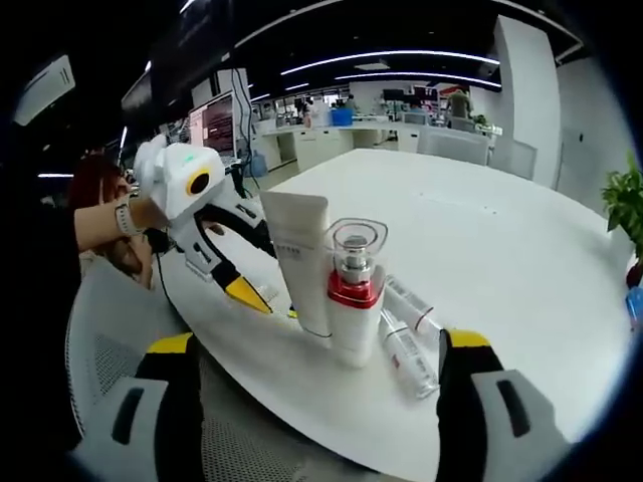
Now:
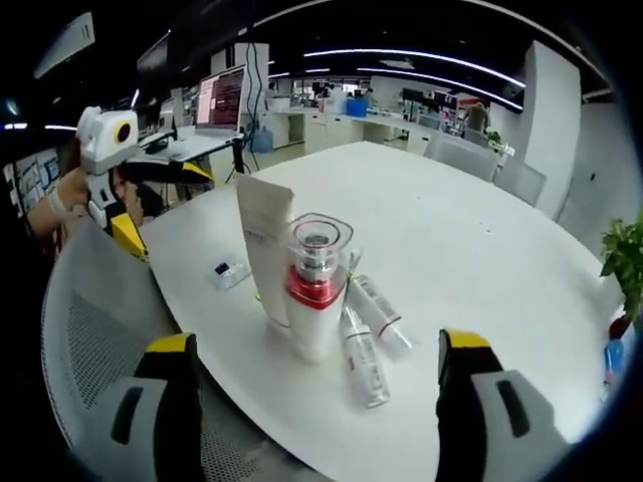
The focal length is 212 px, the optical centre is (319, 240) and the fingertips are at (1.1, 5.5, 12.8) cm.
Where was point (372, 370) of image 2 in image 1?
[417, 363]
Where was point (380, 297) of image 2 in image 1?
[409, 293]
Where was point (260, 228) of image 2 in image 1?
[295, 241]
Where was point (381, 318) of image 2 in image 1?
[414, 313]
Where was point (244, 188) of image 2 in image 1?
[271, 203]
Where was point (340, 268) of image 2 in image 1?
[378, 268]
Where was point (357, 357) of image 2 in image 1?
[400, 353]
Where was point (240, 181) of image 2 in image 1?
[264, 197]
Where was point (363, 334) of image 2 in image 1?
[400, 331]
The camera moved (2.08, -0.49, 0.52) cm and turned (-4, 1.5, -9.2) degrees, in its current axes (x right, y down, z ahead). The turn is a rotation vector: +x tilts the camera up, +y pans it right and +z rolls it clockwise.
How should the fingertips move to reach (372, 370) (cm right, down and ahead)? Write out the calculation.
In image 1: (417, 363)
Lens distortion: too large to triangulate
Depth by eye: about 17.4 cm
Right of the camera: about 5.2 cm
Down from the camera: about 12.7 cm
From the fingertips = (right, down, depth) - fingertips = (5.2, 12.7, 17.4) - (1.1, 5.5, 12.8) = (4.1, 7.2, 4.6) cm
Between the fingers? no
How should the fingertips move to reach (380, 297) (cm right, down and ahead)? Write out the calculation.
In image 1: (409, 293)
Lens distortion: too large to triangulate
Depth by eye: about 24.6 cm
Right of the camera: about 7.5 cm
Down from the camera: about 7.0 cm
From the fingertips = (right, down, depth) - fingertips = (7.5, 7.0, 24.6) - (1.1, 5.5, 12.8) = (6.4, 1.5, 11.8) cm
Between the fingers? no
